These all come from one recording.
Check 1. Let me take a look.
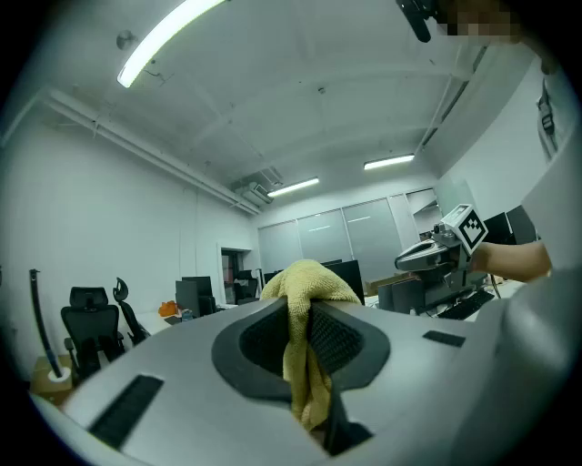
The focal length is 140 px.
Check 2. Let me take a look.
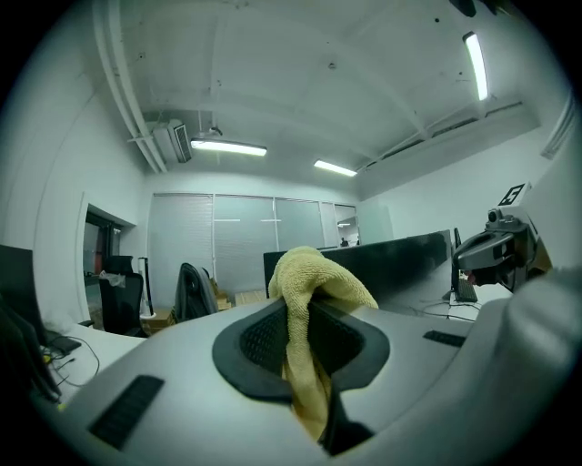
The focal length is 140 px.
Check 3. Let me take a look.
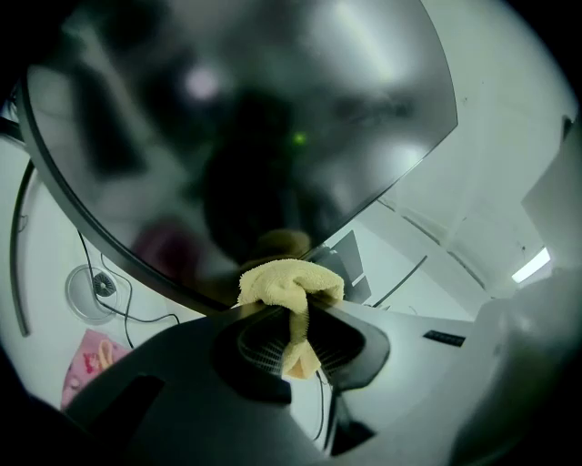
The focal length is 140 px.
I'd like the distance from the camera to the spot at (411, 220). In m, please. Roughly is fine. 2.9 metres
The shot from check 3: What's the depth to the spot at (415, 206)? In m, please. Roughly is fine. 2.6 metres
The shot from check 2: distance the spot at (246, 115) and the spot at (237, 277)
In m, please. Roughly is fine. 2.8 metres
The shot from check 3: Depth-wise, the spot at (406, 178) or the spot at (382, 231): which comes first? the spot at (406, 178)
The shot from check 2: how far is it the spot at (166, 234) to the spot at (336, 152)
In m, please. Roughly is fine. 4.1 metres
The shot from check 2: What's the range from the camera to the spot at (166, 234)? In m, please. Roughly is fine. 1.8 metres
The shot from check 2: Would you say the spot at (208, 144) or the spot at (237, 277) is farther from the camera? the spot at (237, 277)
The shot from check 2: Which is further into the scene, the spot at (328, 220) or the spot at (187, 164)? the spot at (328, 220)
